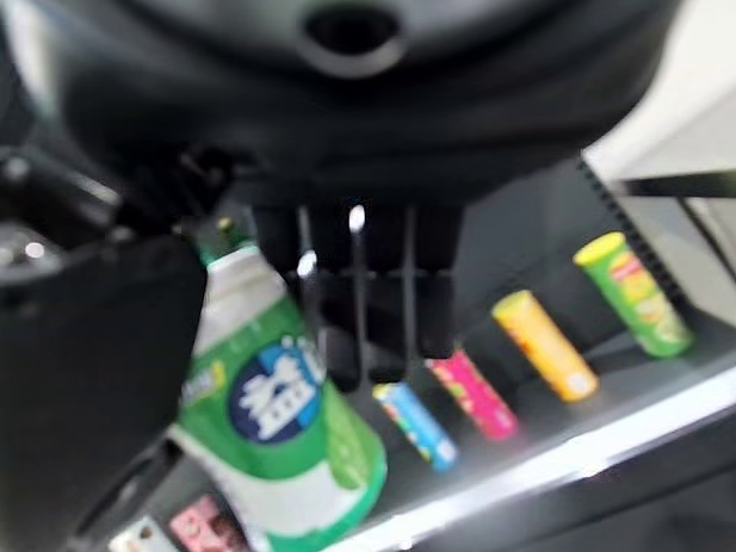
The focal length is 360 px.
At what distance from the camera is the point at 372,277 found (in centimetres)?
11.9

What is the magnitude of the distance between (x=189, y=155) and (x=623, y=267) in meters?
0.528

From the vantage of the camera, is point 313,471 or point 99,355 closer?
point 99,355

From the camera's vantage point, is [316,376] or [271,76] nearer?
[271,76]

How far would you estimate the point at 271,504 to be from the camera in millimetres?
90

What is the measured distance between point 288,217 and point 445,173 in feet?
0.225

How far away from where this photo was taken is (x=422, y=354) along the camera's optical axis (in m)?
0.123

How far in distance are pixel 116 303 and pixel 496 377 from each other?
651 millimetres

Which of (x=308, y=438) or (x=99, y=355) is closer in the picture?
(x=99, y=355)

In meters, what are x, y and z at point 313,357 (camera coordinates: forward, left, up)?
(0.100, 0.015, -0.023)

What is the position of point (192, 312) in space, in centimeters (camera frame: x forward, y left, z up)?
(6.6, 3.2, -0.7)

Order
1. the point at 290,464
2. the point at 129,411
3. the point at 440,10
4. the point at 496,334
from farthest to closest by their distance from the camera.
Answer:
1. the point at 496,334
2. the point at 290,464
3. the point at 129,411
4. the point at 440,10

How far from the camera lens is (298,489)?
0.091 meters

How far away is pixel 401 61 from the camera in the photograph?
49 mm

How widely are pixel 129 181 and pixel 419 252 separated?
87 millimetres

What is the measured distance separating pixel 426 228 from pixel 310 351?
0.181 ft

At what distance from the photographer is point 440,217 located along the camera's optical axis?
0.118 m

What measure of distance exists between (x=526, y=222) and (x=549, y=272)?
10.1 centimetres

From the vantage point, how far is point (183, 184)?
6.3 cm

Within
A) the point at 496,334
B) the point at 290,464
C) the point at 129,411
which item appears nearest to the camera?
the point at 129,411

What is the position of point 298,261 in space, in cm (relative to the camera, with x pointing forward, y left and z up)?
(12.8, 2.5, 0.5)

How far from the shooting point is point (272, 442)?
0.090 metres

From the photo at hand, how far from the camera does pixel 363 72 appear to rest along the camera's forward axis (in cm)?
4.9
